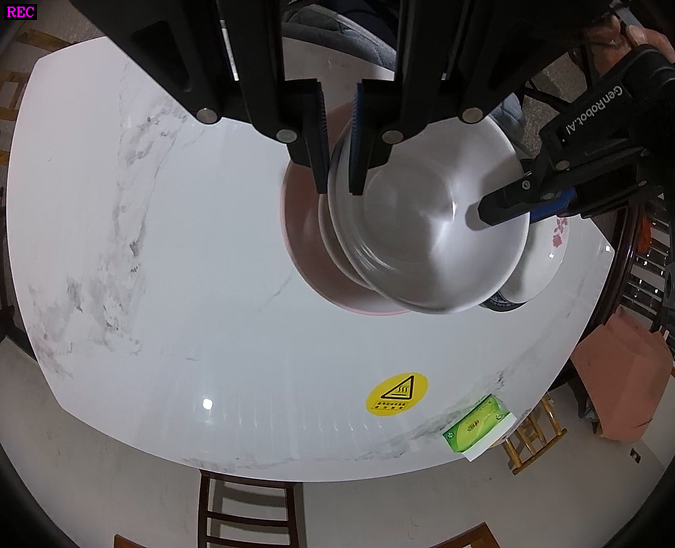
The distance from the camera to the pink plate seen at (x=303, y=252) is 6.4 inches.
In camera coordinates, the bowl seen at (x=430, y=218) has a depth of 6.4 inches.
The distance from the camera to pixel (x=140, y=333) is 9.0 inches.
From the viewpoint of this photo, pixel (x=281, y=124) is 2.8 inches away.
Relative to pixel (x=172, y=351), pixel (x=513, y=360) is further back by 5.5 inches.
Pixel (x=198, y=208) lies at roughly 8.1 inches from the camera.
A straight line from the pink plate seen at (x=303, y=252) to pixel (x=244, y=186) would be 3.9 inches long.
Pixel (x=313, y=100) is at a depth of 2.6 inches.
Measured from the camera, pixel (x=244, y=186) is 8.3 inches away.
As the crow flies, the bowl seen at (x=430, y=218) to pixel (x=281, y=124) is 4.7 inches.
